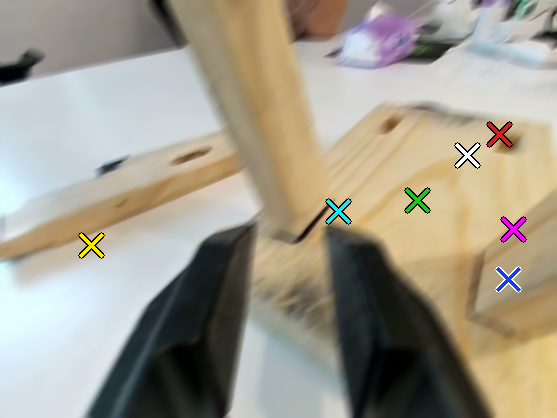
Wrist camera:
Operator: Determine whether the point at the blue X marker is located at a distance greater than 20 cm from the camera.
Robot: No.
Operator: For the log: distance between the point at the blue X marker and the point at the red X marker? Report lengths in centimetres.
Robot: Just about 14.4 cm.
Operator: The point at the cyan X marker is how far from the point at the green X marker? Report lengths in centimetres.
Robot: Looks like 4.1 cm.
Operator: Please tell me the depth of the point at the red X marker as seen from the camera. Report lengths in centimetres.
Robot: Around 17.9 cm.
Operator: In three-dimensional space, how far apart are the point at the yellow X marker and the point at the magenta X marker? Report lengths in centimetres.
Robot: Somewhere around 21.8 cm.
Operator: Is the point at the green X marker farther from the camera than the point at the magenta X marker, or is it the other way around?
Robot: Probably the point at the green X marker.
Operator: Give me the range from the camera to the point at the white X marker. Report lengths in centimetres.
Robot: I'd estimate 16.2 cm.
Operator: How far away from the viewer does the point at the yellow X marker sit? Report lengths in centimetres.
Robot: About 16.9 cm from the camera.
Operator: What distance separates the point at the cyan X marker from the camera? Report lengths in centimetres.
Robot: About 13.6 cm from the camera.
